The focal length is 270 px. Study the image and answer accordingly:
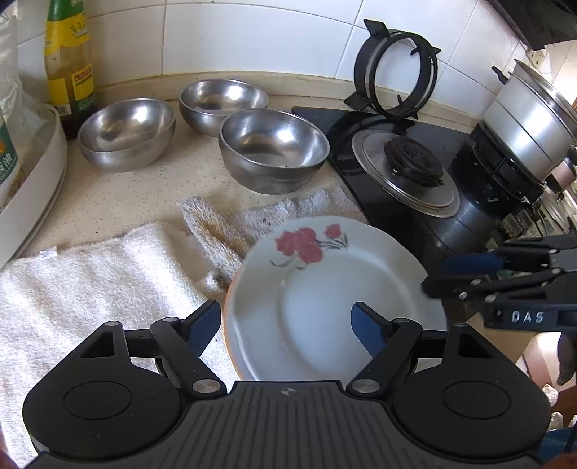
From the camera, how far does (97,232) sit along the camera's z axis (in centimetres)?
20.9

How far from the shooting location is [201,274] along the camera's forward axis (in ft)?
0.656

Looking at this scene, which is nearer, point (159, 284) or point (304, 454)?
point (304, 454)

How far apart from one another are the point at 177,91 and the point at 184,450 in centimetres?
45.0

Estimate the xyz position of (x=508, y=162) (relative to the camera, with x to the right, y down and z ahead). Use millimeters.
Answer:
(514, -188, 444)

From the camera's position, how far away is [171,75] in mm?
335

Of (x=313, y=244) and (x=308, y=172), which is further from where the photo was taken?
(x=308, y=172)

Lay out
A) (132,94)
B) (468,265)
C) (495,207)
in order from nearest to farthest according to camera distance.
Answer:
(468,265)
(132,94)
(495,207)

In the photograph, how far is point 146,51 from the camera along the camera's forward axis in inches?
11.16

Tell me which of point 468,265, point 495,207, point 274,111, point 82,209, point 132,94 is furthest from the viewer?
point 495,207

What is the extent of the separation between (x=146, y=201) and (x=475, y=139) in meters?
0.752

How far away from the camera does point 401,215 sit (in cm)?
30.7

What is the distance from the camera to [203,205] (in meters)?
0.230

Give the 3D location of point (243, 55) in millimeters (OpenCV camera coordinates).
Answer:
(-71, -309, 357)

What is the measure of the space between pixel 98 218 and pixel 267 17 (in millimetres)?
376

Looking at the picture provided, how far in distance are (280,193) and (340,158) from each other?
13.4 cm

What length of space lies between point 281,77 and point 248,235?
330 millimetres

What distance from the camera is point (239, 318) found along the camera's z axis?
164 millimetres

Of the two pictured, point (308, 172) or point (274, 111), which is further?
point (274, 111)

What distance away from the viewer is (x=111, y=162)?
0.698 ft

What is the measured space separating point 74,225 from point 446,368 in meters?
0.298

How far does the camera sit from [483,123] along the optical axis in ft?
1.602

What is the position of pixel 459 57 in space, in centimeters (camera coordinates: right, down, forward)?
(44.9, -48.4, 46.3)
